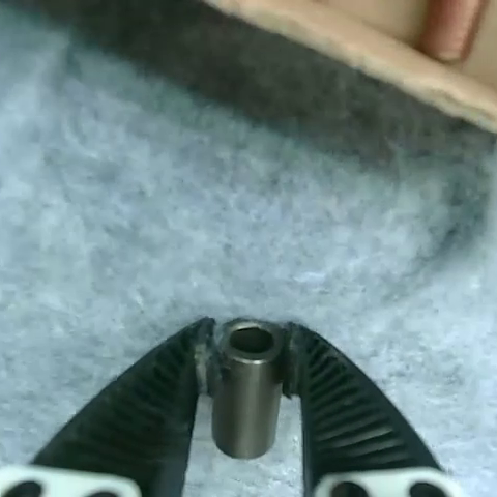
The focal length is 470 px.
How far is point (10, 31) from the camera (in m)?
0.089
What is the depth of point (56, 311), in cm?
12.0
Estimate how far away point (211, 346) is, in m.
0.110
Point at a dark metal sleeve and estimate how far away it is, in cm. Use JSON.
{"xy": [247, 392], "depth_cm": 11.2}
